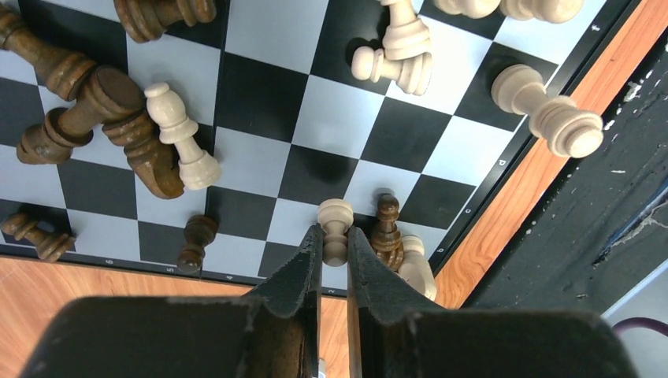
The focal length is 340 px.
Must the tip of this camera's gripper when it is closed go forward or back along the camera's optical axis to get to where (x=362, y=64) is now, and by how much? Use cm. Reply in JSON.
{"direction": "back", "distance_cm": 3.0}

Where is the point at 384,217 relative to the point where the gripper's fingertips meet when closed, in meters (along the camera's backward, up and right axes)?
(-0.017, 0.005, 0.023)

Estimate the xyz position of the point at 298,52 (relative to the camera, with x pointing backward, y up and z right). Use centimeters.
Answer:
(-12.5, 5.2, -1.5)

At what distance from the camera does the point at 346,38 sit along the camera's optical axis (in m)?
0.12

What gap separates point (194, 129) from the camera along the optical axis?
0.433 feet

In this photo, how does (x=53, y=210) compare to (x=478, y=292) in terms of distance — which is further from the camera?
(x=478, y=292)

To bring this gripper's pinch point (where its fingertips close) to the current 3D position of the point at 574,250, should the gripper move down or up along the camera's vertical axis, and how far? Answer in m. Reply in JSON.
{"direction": "down", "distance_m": 0.023}

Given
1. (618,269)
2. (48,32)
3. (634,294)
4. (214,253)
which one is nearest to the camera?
(48,32)

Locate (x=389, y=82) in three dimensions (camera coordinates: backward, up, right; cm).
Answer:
(-13.5, 4.4, 2.0)

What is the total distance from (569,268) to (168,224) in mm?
269

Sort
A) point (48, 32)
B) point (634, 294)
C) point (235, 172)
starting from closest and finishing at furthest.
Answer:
point (48, 32) → point (235, 172) → point (634, 294)

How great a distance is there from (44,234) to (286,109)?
134 mm

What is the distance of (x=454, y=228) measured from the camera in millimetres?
190

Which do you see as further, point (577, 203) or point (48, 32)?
point (577, 203)

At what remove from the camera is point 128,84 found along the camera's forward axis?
0.402 feet

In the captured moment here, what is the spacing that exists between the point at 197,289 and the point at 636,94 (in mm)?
277

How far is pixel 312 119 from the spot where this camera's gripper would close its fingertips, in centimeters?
4.9

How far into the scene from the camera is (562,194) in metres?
0.20

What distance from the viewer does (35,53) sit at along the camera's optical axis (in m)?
0.11

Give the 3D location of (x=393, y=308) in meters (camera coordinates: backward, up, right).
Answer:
(-0.069, -0.024, 0.011)

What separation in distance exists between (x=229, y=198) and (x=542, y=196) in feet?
0.59

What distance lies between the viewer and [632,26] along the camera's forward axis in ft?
0.47

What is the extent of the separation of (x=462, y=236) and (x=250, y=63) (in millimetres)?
144

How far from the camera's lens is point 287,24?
0.391 feet

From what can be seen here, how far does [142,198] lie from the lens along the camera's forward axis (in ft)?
0.53

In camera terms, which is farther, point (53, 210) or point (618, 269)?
point (618, 269)

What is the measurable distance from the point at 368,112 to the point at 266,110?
0.137 feet
